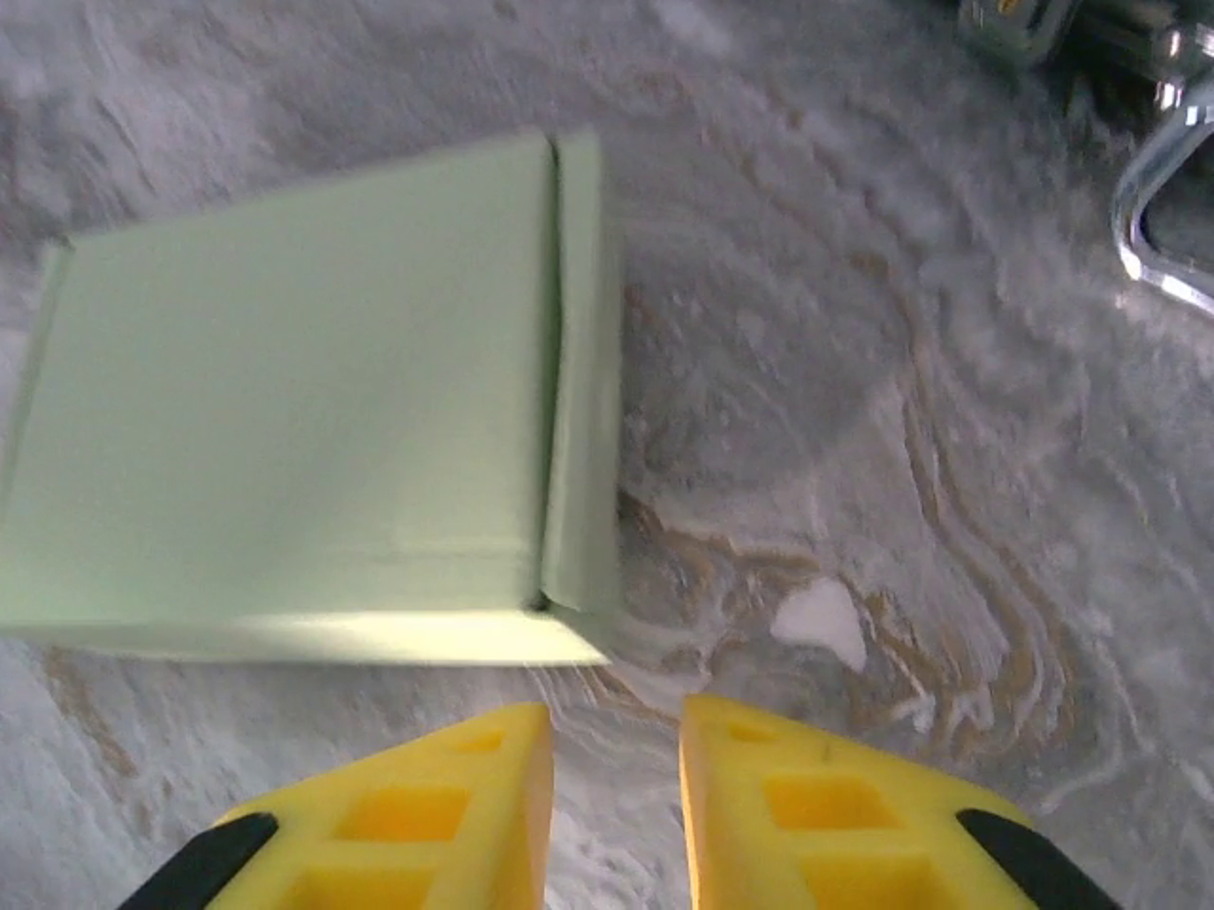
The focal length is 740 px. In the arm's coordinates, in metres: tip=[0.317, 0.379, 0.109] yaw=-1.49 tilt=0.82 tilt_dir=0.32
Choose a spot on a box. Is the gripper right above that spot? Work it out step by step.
Box: at (287, 418)
Where the gripper would land: (704, 729)
Error right in the picture: about -0.077 m
Error up in the picture: about 0.063 m
Picture right, in the arm's axes = (cos(yaw), sin(yaw)) = (cos(-1.49), sin(-1.49)) = (0.081, -0.997)
Picture up, in the arm's axes = (-sin(yaw), cos(yaw)) = (0.997, 0.081)
Move = error right * picture right + error up * picture up = -0.077 * (0.081, -0.997) + 0.063 * (0.997, 0.081) = (0.057, 0.082) m
New position = tip + move = (0.317, 0.379) + (0.057, 0.082) = (0.374, 0.461) m
Distance to move = sqrt(0.057^2 + 0.082^2) = 0.100 m
Lined up (within 0.02 m)? 0.100 >= 0.02, so no
